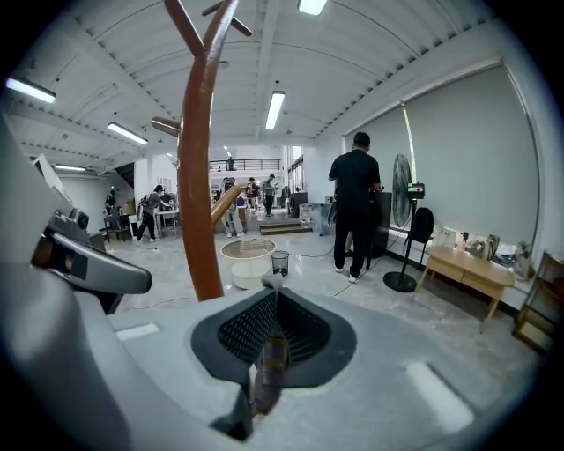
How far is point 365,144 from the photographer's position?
1167mm

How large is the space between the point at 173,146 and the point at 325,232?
501.8 cm

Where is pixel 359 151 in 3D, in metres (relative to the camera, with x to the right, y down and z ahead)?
(0.840, -0.750, 1.175)

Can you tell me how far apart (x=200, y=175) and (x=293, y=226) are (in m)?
3.65

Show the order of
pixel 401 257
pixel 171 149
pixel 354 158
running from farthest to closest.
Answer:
pixel 171 149 → pixel 401 257 → pixel 354 158

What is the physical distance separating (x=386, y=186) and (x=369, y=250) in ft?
4.19

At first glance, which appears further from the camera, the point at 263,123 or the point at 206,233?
the point at 263,123

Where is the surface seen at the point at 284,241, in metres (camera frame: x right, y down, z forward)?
(0.111, 0.404, 2.868)

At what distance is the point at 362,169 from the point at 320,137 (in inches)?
123.00

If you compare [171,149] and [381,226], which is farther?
[171,149]

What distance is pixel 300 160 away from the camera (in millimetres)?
5070

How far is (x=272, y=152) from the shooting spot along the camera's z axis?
194.29 inches

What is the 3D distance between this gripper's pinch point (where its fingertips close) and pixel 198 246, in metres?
0.08

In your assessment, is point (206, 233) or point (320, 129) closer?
point (206, 233)

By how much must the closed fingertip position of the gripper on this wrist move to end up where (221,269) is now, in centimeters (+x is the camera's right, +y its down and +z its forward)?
(-81.4, 61.6, 165.3)

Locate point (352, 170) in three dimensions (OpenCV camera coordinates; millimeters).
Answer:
(733, -532, 1188)

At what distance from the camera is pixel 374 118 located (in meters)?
1.80

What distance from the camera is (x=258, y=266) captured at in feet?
4.12

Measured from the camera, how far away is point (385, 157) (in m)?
1.86

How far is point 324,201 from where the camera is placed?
3844mm

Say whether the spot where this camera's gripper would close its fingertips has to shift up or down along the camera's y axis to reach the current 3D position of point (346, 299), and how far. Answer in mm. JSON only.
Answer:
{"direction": "down", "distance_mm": 680}

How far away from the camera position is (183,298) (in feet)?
3.80

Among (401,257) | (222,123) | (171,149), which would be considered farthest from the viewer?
(171,149)

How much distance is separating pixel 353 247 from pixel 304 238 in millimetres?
1720

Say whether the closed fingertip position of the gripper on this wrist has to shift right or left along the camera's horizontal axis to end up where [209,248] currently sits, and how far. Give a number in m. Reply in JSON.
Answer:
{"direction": "left", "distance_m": 0.063}

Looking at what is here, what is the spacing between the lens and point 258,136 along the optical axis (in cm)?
319.8

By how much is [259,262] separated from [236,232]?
2273 millimetres
